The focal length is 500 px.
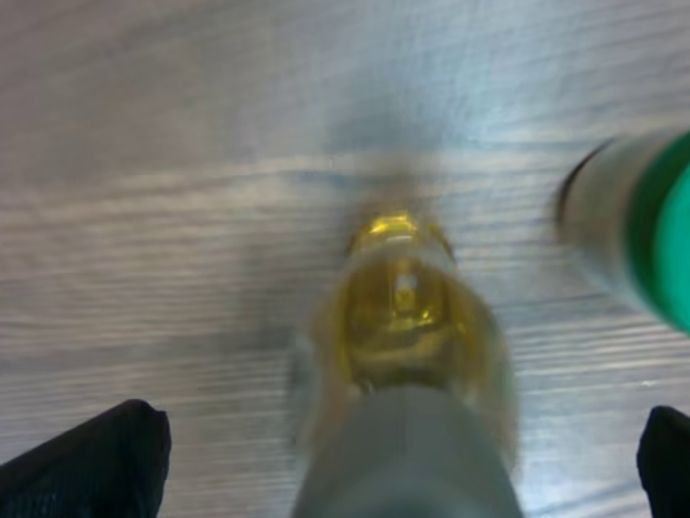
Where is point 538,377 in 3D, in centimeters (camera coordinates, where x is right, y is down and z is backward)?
(8.5, 5.2, -21.0)

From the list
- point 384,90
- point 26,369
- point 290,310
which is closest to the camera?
point 384,90

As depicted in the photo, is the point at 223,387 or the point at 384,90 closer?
the point at 384,90

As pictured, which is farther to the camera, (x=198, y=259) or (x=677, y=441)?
(x=198, y=259)

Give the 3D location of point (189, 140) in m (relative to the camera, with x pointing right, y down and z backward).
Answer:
(-0.064, -0.049, -0.212)

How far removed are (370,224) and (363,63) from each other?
65 millimetres

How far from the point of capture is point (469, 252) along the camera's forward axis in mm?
205

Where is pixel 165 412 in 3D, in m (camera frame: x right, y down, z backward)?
(-0.080, 0.069, -0.231)

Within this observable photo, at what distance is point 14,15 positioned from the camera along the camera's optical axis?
212 millimetres

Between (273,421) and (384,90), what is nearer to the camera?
(384,90)

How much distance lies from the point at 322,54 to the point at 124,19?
0.081 m

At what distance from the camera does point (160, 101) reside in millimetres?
211

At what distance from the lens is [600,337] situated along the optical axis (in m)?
0.204

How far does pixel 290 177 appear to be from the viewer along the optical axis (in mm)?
209

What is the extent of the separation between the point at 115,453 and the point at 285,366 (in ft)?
0.456

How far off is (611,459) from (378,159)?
0.170 meters

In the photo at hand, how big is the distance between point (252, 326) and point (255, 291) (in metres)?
0.016

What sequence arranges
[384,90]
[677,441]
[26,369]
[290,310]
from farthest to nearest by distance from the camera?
[26,369]
[290,310]
[384,90]
[677,441]

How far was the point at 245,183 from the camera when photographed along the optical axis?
8.35 inches

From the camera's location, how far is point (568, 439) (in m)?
0.213

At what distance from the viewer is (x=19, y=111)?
21.9 cm

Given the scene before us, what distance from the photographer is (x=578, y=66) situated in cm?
18.7

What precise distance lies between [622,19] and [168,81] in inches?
7.22
